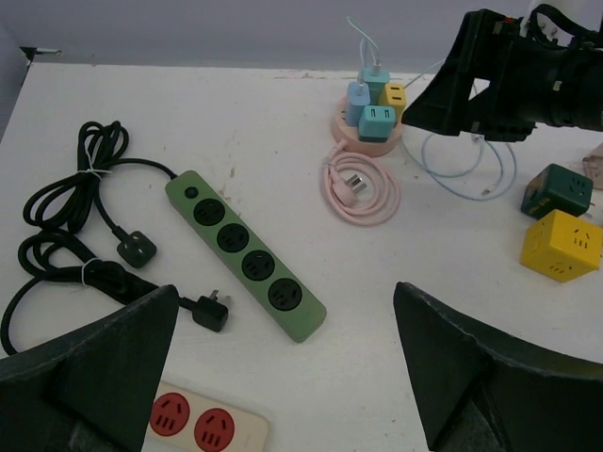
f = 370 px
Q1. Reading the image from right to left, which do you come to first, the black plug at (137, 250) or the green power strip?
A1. the green power strip

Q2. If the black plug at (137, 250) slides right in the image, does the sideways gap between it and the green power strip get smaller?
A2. yes

